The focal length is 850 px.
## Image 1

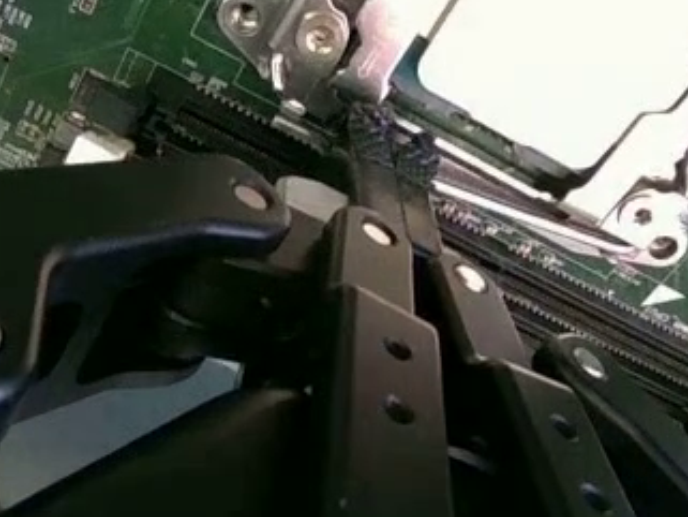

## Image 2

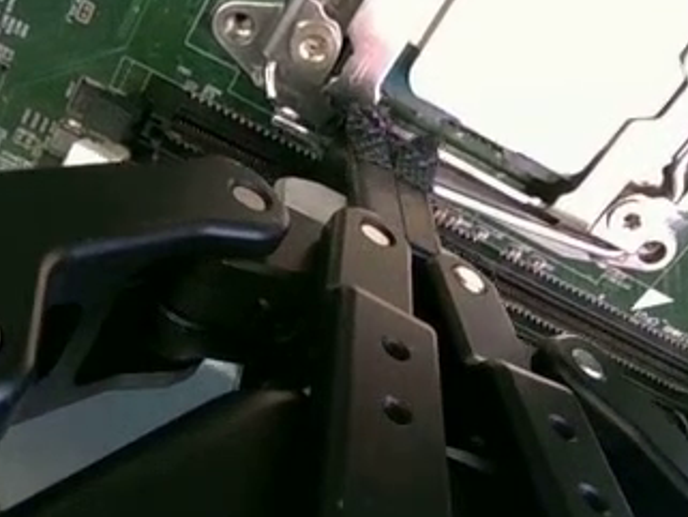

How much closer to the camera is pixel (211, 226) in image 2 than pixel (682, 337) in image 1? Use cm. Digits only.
8.4
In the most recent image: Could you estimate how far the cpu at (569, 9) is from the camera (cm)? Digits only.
14.0
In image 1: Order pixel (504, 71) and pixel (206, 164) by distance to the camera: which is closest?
pixel (206, 164)
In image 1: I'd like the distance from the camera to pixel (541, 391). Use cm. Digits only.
9.9
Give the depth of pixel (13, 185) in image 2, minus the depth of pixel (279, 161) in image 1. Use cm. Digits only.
-6.5
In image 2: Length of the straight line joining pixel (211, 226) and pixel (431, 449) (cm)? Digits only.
3.9
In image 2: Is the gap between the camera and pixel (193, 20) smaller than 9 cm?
nope
